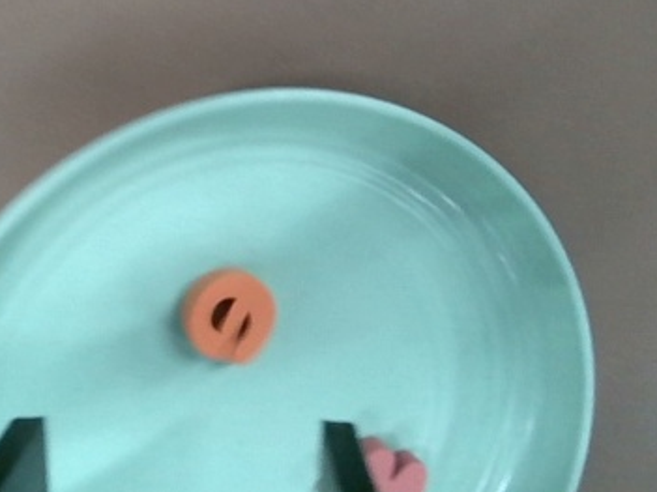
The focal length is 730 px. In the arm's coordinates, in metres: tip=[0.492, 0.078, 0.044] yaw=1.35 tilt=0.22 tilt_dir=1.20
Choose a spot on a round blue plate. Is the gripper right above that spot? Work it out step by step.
Round blue plate: pixel (431, 326)
Spot straight below the gripper: (162, 381)
Gap right in the image ~ 0.083 m
Gap up in the image ~ 0.008 m
Image right, in the arm's axes = (cos(yaw), sin(yaw)) = (cos(1.35), sin(1.35)) = (0.219, 0.976)
Image up, in the arm's axes = (-sin(yaw), cos(yaw)) = (-0.976, 0.219)
Move = gap right * image right + gap up * image up = 0.083 * (0.219, 0.976) + 0.008 * (-0.976, 0.219) = (0.010, 0.083) m
New position = tip + move = (0.492, 0.078) + (0.010, 0.083) = (0.502, 0.161) m
Distance to move = sqrt(0.010**2 + 0.083**2) = 0.084 m
Lined up (within 0.02 m)? 0.084 >= 0.02, so no
